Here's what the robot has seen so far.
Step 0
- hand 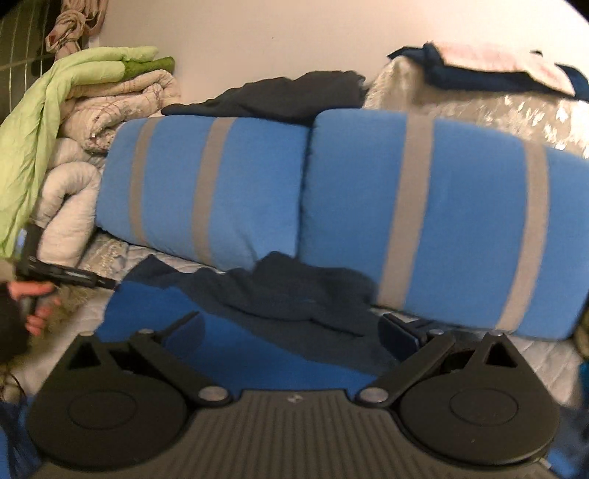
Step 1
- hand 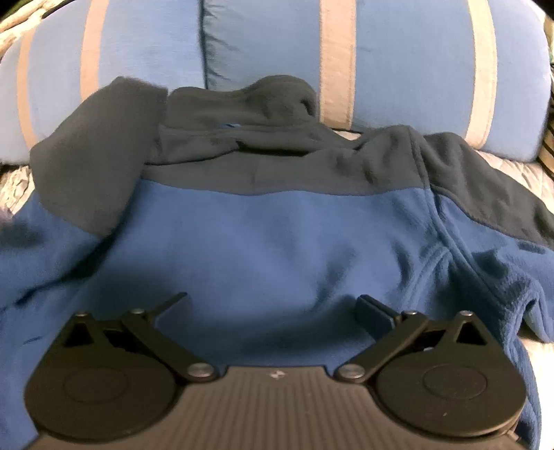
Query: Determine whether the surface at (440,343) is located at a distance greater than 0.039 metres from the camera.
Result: yes
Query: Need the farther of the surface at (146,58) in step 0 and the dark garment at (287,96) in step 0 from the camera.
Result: the surface at (146,58) in step 0
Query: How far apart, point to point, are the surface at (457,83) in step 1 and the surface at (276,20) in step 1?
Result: 0.247 metres
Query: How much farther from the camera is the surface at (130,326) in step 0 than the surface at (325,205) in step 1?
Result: 0.110 metres
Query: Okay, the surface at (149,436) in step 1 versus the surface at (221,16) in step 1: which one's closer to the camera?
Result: the surface at (149,436) in step 1
